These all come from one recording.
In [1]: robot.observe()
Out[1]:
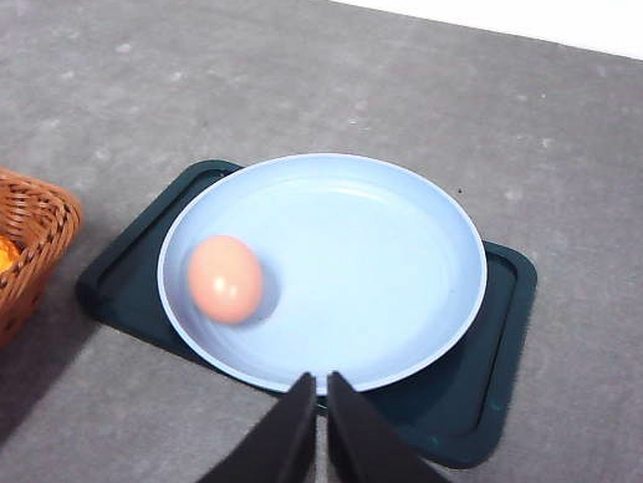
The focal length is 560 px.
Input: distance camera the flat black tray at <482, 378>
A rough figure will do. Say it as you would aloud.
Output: thirteen inches
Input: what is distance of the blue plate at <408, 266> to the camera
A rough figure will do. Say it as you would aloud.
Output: fourteen inches
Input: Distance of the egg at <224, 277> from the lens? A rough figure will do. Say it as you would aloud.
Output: thirteen inches
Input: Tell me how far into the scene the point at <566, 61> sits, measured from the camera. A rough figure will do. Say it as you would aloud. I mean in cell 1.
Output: twenty-four inches
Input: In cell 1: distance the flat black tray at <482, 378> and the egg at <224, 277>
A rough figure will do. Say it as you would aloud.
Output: six inches
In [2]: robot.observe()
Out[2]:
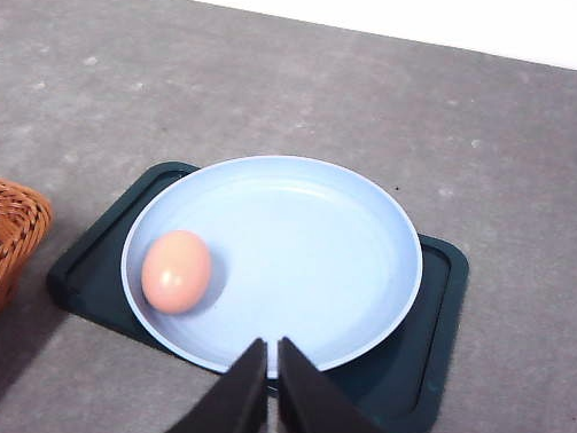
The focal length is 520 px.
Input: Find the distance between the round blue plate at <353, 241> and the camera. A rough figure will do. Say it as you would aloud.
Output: fifteen inches
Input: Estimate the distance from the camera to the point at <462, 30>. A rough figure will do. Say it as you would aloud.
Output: twenty-five inches
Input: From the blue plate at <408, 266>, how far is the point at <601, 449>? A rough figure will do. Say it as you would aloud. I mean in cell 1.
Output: six inches
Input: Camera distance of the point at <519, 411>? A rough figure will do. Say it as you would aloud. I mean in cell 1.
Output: twelve inches
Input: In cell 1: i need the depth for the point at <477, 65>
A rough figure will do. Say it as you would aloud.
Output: twenty-three inches
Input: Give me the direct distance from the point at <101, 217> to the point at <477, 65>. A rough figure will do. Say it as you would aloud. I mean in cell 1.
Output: sixteen inches
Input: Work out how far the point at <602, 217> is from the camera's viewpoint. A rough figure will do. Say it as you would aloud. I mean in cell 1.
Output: seventeen inches
